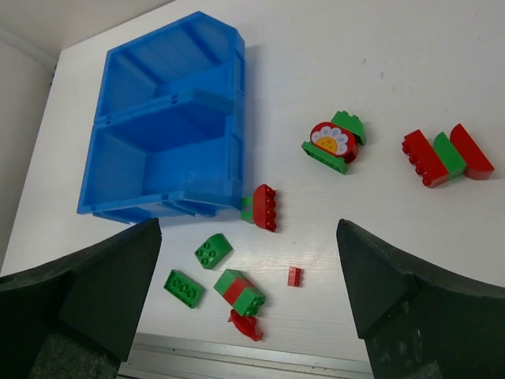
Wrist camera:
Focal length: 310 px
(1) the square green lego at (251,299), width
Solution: 3.0 cm.
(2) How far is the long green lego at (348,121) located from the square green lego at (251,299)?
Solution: 26.1 cm.
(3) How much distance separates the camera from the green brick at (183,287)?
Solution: 46.8 cm.
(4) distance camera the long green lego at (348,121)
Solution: 40.5 cm.
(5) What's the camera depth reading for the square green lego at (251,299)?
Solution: 39.3 cm.
